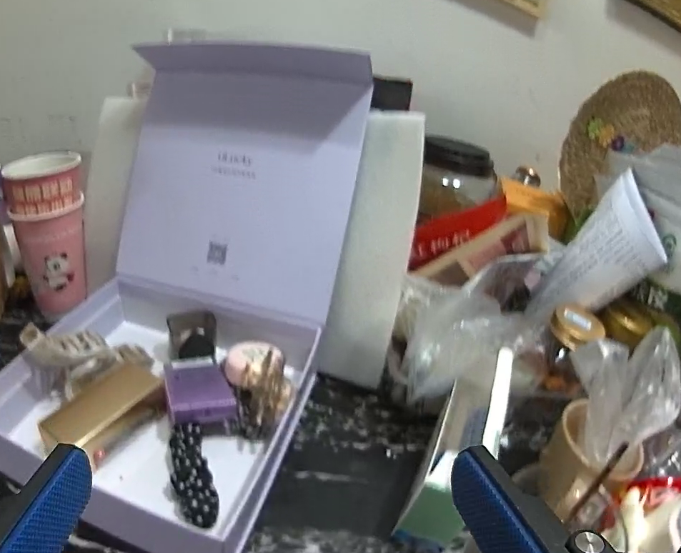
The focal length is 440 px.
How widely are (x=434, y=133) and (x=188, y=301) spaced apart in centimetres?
42.7

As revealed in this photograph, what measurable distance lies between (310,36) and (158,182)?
0.312m

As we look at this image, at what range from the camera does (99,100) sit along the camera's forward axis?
55.3 cm

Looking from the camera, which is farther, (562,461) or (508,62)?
(508,62)

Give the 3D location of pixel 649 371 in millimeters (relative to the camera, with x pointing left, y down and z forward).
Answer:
(-224, 59, 253)

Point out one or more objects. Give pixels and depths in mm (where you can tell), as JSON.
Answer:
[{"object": "small carton", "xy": [466, 444]}, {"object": "purple box", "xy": [199, 389], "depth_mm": 328}, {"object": "open lilac box", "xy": [141, 500]}, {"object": "black beaded band", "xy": [191, 474]}]

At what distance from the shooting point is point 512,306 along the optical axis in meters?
0.444

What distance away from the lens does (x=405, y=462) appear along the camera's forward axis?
1.117ft

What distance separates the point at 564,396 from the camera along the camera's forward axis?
1.229 ft

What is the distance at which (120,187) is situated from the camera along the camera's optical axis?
41.1 centimetres

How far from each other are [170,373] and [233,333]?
7.8 cm

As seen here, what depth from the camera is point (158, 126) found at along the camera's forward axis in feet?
1.307

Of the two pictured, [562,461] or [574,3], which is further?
[574,3]

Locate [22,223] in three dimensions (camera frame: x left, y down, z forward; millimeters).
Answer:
(310, -60, 351)

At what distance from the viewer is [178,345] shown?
377 millimetres

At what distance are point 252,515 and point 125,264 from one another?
0.923 feet

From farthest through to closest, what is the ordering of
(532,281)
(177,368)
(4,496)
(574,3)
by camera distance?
1. (574,3)
2. (532,281)
3. (177,368)
4. (4,496)

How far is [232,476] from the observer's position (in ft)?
0.970
